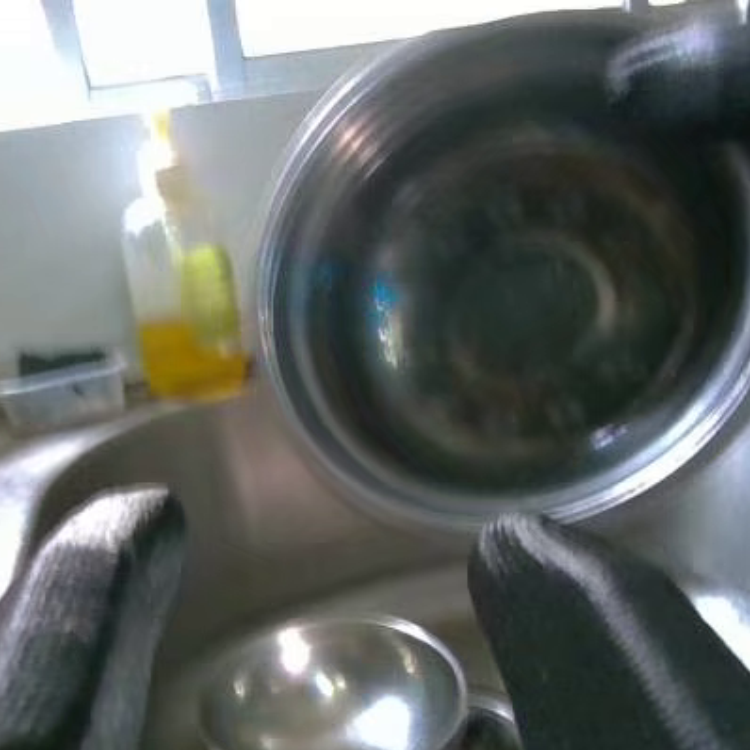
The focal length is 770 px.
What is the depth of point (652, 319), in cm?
24.5
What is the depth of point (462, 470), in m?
0.265
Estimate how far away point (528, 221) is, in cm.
25.6
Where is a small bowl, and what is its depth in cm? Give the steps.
Location: (319, 698)
Edges: (200, 729), (458, 665)
Apparent span = sqrt((458 - 200)**2 + (729 - 665)**2) = 266 px
Real span ~ 15.0 cm
Distance from the camera = focal length * real span / apparent span = 770 * 15.0 / 266 = 43.4 cm
